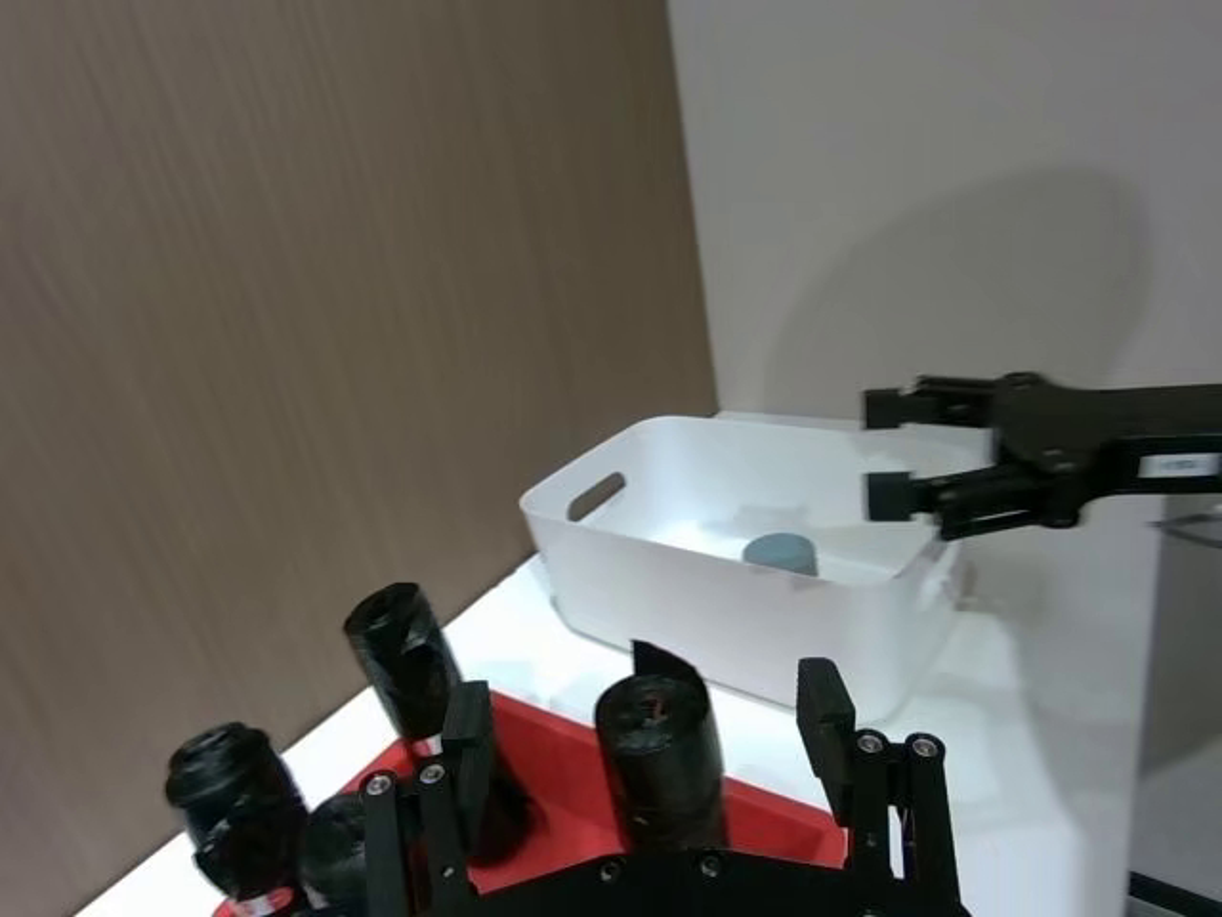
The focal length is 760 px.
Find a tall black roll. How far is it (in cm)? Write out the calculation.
Location: (655, 725)
Edges: (604, 759), (716, 736)
Apparent size = √((716 - 604)² + (759 - 736)²) = 114 px
Physical size ≈ 4.1 cm
Depth = focal length · physical size / apparent size = 760 · 4.1 / 114 = 27.3 cm
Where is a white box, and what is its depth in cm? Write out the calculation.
Location: (642, 545)
Edges: (531, 531), (961, 586)
Apparent size = √((961 - 531)² + (586 - 531)²) = 434 px
Physical size ≈ 30.7 cm
Depth = focal length · physical size / apparent size = 760 · 30.7 / 434 = 53.8 cm
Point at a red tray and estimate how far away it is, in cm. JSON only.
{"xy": [548, 749], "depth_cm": 41.7}
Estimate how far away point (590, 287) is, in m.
0.759
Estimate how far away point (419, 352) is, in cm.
59.6
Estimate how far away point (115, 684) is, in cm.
43.9
